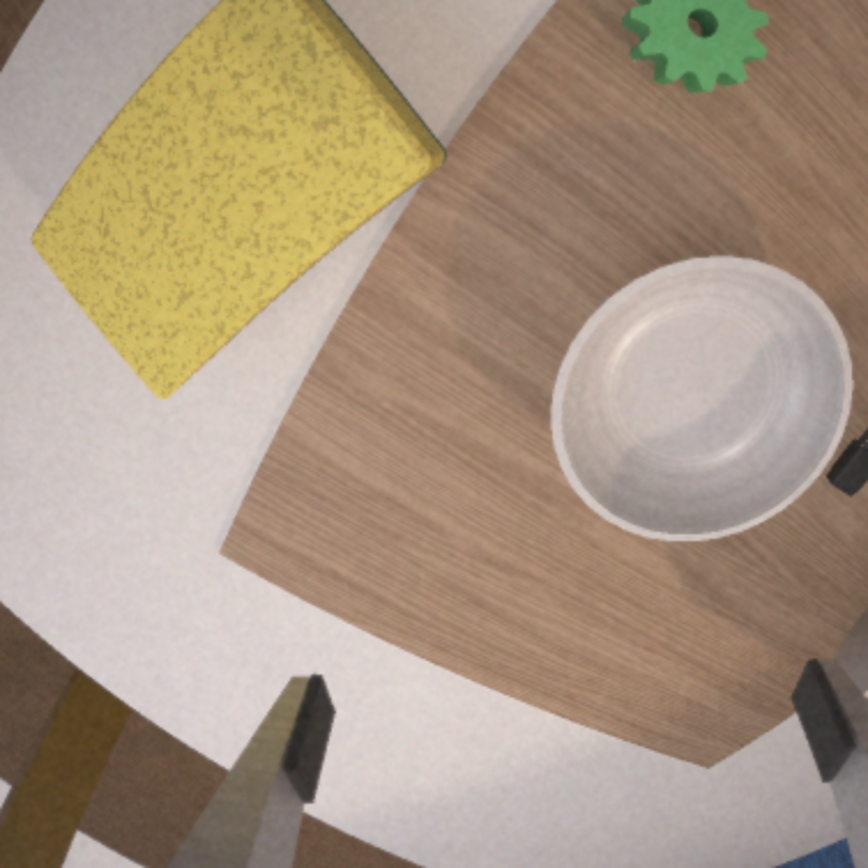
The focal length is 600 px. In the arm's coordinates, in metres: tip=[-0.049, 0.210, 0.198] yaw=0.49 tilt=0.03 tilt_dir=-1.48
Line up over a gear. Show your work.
Gear: pixel (710, 14)
Going straight down, the gripper lands at: (550, 430)
Error right in the image ≈ 0.043 m
Error up in the image ≈ 0.134 m
Image right, in the arm's axes = (cos(yaw), sin(yaw)) = (cos(0.49), sin(0.49)) = (0.882, 0.471)
Image up, in the arm's axes = (-sin(yaw), cos(yaw)) = (-0.471, 0.882)
Move = error right · image right + error up · image up = 0.043 · (0.882, 0.471) + 0.134 · (-0.471, 0.882) = (-0.025, 0.138) m
New position = tip + move = (-0.049, 0.210) + (-0.025, 0.138) = (-0.074, 0.348) m
Distance to move = √((-0.025)² + 0.138²) = 0.140 m
Lined up already (within 0.02 m)? 0.140 ≥ 0.02, so no
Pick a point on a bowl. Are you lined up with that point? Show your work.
Bowl: pixel (701, 399)
Going straight down, the gripper lands at: (550, 430)
Error right in the image ≈ 0.050 m
Error up in the image ≈ 0.014 m
Image right, in the arm's axes = (cos(yaw), sin(yaw)) = (cos(0.49), sin(0.49)) = (0.882, 0.471)
Image up, in the arm's axes = (-sin(yaw), cos(yaw)) = (-0.471, 0.882)
Move = error right · image right + error up · image up = 0.050 · (0.882, 0.471) + 0.014 · (-0.471, 0.882) = (0.038, 0.036) m
New position = tip + move = (-0.049, 0.210) + (0.038, 0.036) = (-0.011, 0.246) m
Distance to move = √(0.038² + 0.036²) = 0.052 m
Lined up (within 0.02 m)? 0.052 ≥ 0.02, so no
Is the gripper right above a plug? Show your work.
Plug: pixel (862, 459)
Going straight down, the gripper lands at: (550, 430)
Error right in the image ≈ 0.119 m
Error up in the image ≈ -0.008 m
Image right, in the arm's axes = (cos(yaw), sin(yaw)) = (cos(0.49), sin(0.49)) = (0.882, 0.471)
Image up, in the arm's axes = (-sin(yaw), cos(yaw)) = (-0.471, 0.882)
Move = error right · image right + error up · image up = 0.119 · (0.882, 0.471) + (-0.008) · (-0.471, 0.882) = (0.109, 0.049) m
New position = tip + move = (-0.049, 0.210) + (0.109, 0.049) = (0.060, 0.259) m
Distance to move = √(0.109² + 0.049²) = 0.120 m
Lined up (within 0.02 m)? 0.120 ≥ 0.02, so no
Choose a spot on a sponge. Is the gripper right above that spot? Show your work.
Sponge: pixel (231, 176)
Going straight down, the gripper lands at: (550, 430)
Error right in the image ≈ -0.080 m
Error up in the image ≈ 0.095 m
Image right, in the arm's axes = (cos(yaw), sin(yaw)) = (cos(0.49), sin(0.49)) = (0.882, 0.471)
Image up, in the arm's axes = (-sin(yaw), cos(yaw)) = (-0.471, 0.882)
Move = error right · image right + error up · image up = -0.080 · (0.882, 0.471) + 0.095 · (-0.471, 0.882) = (-0.115, 0.046) m
New position = tip + move = (-0.049, 0.210) + (-0.115, 0.046) = (-0.164, 0.256) m
Distance to move = √((-0.115)² + 0.046²) = 0.124 m
Lined up (within 0.02 m)? 0.124 ≥ 0.02, so no
